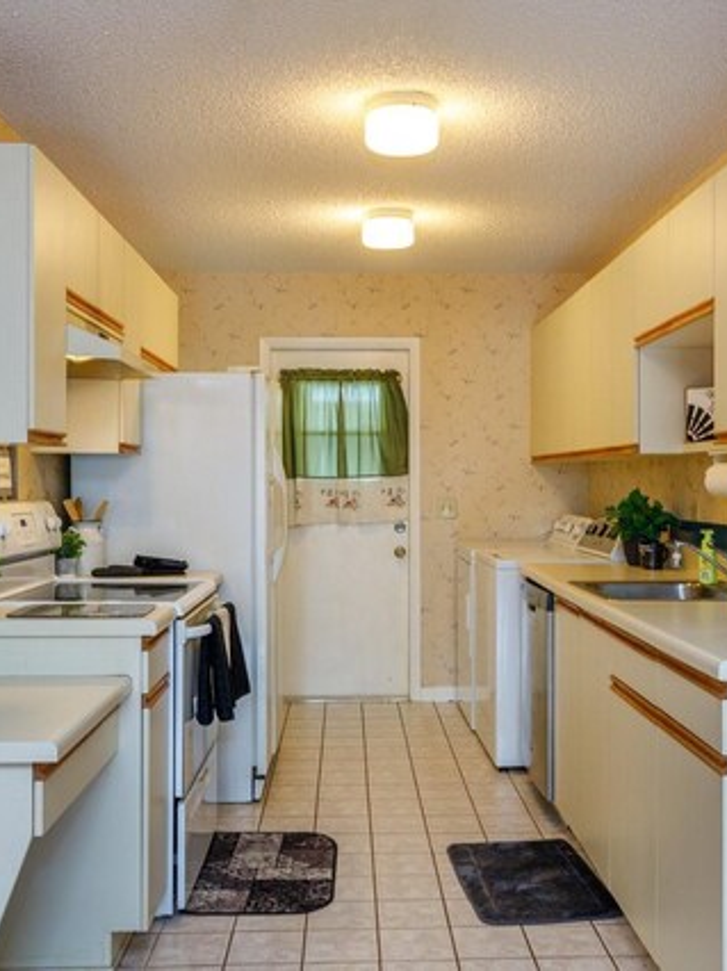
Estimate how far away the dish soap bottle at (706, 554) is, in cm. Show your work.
Edge pixels: (707, 529), (707, 586)
Actual size ≈ 18.8 cm
Size in the image = 586 − 529 = 57 px
Focal length ≈ 930 px
Depth = focal length × actual size ÷ size in the image = 930 × 18.8 ÷ 57 = 306.7 cm
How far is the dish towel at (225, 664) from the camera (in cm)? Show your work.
Edge pixels: (227, 602), (221, 722)
Actual size ≈ 37.9 cm
Size in the image = √((227 − 221)² + (722 − 602)²) = 120 px
Depth = focal length × actual size ÷ size in the image = 930 × 37.9 ÷ 120 = 293.7 cm
